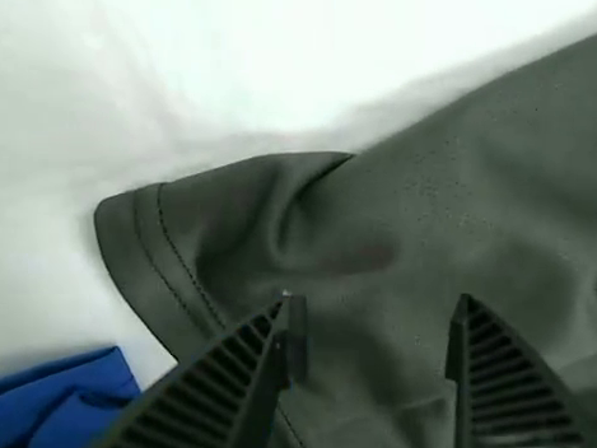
Operator: What is the depth value of point <155, 447>?
Robot: Around 0.088 m.
Operator: Depth of the blue shirt at <15, 425> from the viewer?
Robot: Around 0.181 m.
Operator: Checking: how far is the blue shirt at <15, 425> from point <556, 158>?
Robot: Around 0.178 m.
Operator: What is the Euclidean distance between point <485, 102> and point <155, 447>?
Robot: Around 0.113 m.
Operator: What depth does the camera see point <485, 102> at?
Robot: Around 0.148 m.
Operator: Guess how far point <442, 228> is from the lens.
Robot: Around 0.157 m.
Operator: Estimate how far point <273, 105> lies from point <359, 404> in the physical scene.
Robot: Around 0.100 m.
